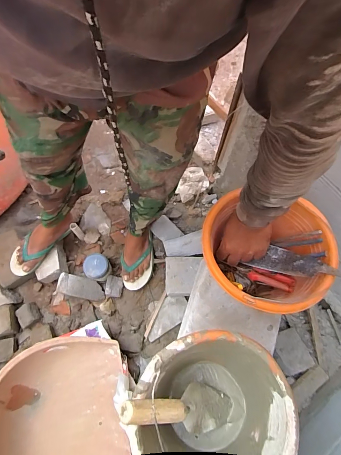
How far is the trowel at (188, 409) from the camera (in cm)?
51.7
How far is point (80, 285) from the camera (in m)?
1.13
